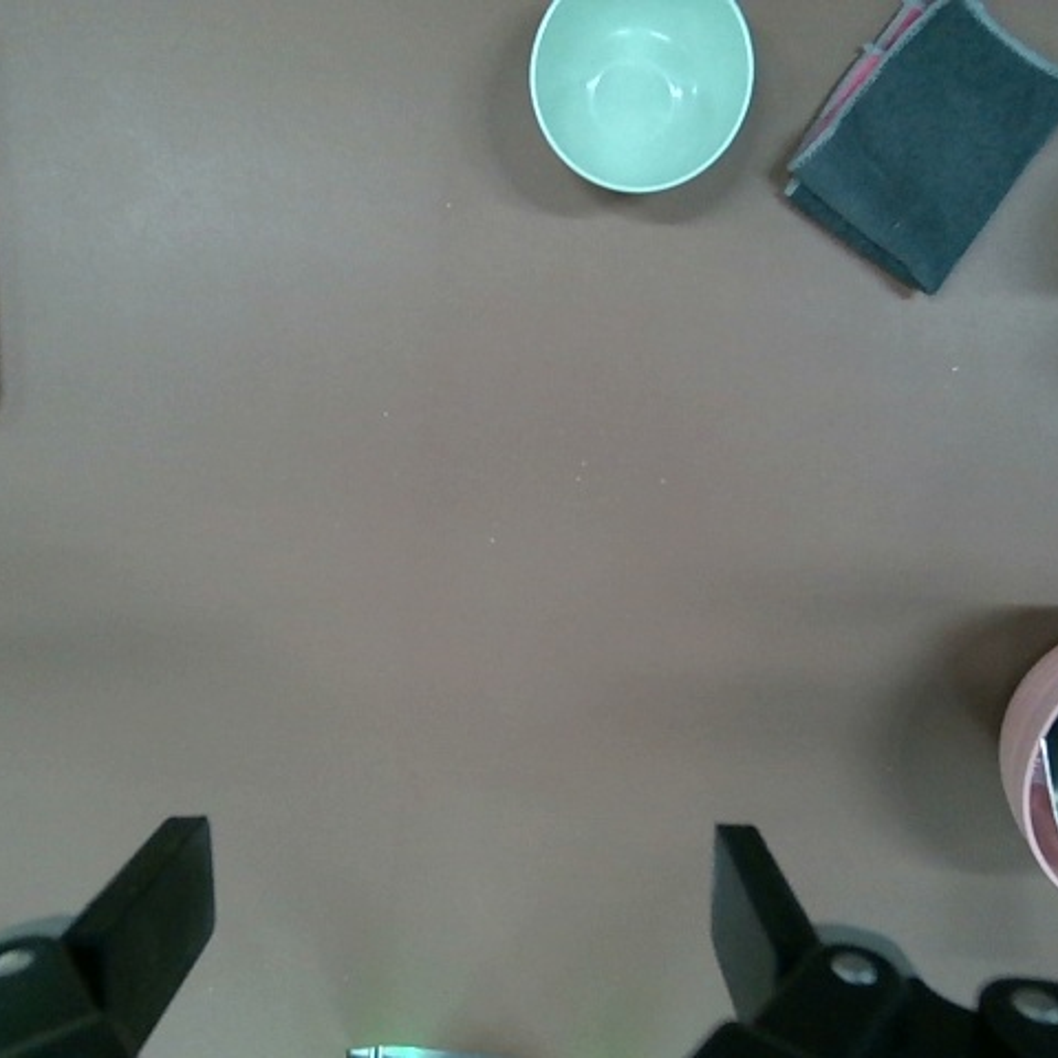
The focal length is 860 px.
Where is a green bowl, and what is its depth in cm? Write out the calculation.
Location: (640, 82)
Edge pixels: (532, 96), (750, 96)
Size in the image = 750 - 532 = 218 px
Actual size ≈ 11.8 cm
Depth = focal length · actual size / size in the image = 860 · 11.8 / 218 = 46.6 cm
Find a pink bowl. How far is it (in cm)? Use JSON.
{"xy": [1041, 695], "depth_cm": 50.3}
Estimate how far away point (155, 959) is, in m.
0.127
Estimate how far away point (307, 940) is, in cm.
62.7
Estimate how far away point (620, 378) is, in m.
0.536
